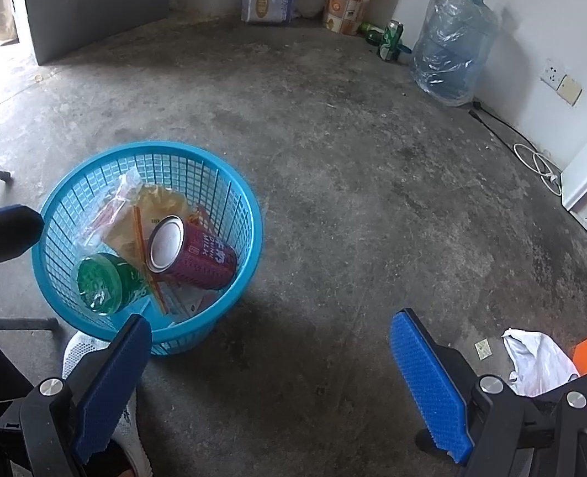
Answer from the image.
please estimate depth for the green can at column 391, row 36 ~102.3 centimetres
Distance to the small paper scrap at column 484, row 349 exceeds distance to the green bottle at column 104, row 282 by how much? ~23.9 centimetres
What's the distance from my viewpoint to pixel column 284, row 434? ~40.8 centimetres
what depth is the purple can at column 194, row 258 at ~32.3 centimetres
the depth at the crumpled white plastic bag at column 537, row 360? ~45.8 centimetres
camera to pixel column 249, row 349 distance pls ~46.8 centimetres
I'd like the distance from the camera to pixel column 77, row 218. ~34.3 centimetres
